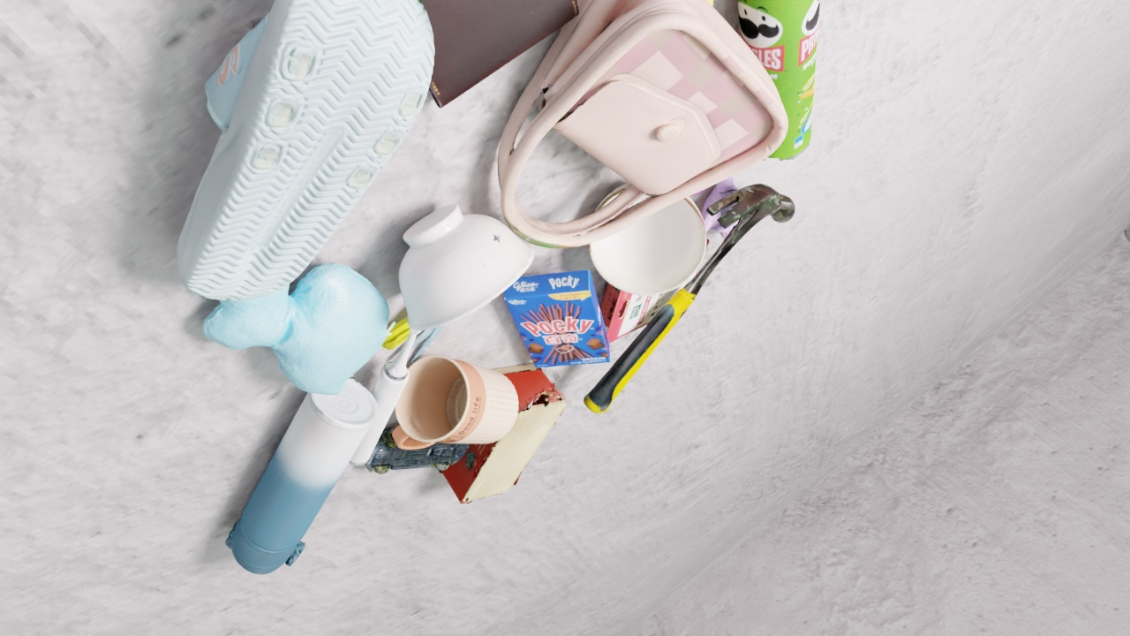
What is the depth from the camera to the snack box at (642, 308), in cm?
90.7
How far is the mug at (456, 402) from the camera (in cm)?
81.0
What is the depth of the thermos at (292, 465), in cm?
75.4
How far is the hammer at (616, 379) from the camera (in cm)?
90.2
